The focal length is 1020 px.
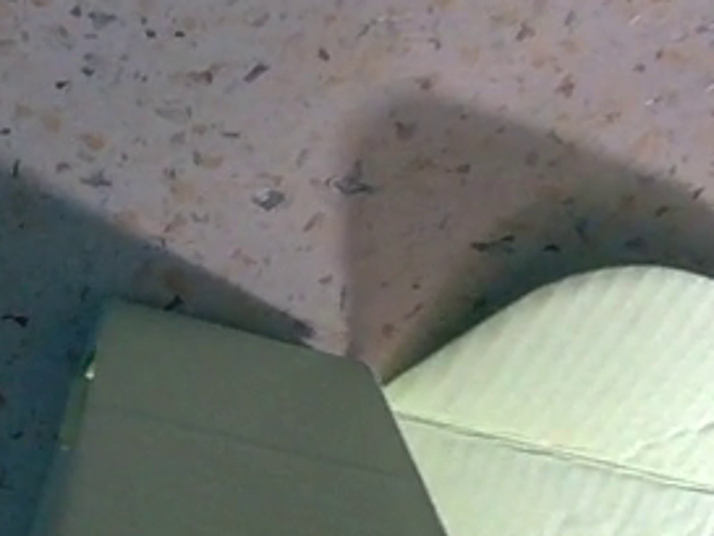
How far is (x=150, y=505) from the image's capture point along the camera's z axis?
0.315 feet

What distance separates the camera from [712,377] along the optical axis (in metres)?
0.169

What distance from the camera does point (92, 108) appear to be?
0.432ft

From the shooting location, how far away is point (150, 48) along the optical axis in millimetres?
131

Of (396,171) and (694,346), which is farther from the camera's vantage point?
(694,346)

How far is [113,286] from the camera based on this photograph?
0.460 ft

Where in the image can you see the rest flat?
(655,443)

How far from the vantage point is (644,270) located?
0.522 ft

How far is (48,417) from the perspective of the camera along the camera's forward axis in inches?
5.69

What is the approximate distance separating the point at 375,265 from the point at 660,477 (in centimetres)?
6.5

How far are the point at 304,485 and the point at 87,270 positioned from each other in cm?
4.9

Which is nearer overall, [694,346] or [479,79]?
[479,79]

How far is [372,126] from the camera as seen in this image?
142 millimetres

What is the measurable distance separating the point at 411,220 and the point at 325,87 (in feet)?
0.077

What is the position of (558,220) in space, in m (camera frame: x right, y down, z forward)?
(0.030, -0.007, 0.153)

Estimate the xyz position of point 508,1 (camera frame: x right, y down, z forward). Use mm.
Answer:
(20, -36, 140)

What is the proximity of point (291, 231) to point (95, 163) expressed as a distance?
0.029 metres
